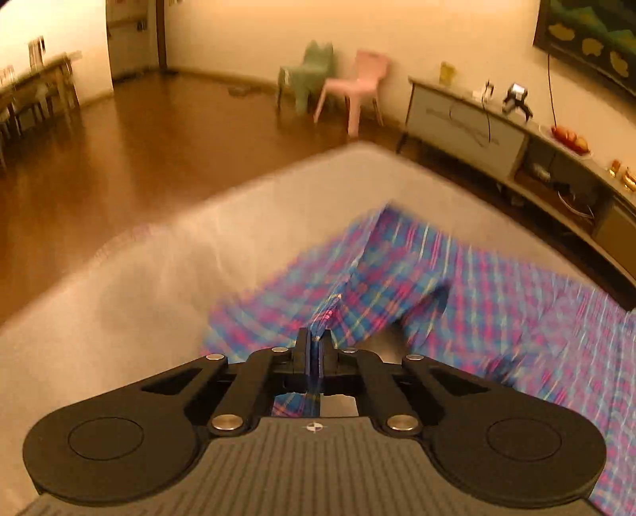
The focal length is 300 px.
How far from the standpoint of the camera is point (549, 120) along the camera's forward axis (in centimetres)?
105.9

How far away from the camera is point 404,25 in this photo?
1.31 m

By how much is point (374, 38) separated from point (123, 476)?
7.185 feet

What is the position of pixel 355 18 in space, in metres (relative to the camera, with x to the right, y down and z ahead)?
(0.233, -1.739, 1.478)

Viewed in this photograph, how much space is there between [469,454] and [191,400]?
0.06 meters

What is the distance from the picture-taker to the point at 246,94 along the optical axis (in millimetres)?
2341

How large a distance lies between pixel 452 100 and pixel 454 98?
1.8 cm

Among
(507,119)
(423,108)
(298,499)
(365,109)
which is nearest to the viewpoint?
(298,499)

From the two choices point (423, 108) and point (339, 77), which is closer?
point (423, 108)

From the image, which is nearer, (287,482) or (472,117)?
(287,482)

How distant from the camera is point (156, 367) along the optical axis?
17.4 centimetres

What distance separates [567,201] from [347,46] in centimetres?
172.8

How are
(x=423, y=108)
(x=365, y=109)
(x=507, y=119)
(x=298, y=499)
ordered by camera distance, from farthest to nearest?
1. (x=365, y=109)
2. (x=423, y=108)
3. (x=507, y=119)
4. (x=298, y=499)

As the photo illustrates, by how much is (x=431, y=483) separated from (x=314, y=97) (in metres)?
2.32

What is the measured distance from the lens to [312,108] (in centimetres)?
196.4

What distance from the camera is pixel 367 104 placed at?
5.816 ft

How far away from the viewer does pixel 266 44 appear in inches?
83.38

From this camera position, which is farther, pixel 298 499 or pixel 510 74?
pixel 510 74

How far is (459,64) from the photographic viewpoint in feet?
4.11

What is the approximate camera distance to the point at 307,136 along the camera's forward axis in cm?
166.8

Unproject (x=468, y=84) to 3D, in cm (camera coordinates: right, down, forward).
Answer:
(83.5, -106.6, 128.9)

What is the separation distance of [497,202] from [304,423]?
153.5 centimetres

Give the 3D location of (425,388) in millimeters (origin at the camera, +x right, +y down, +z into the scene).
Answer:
(26, 29, 66)
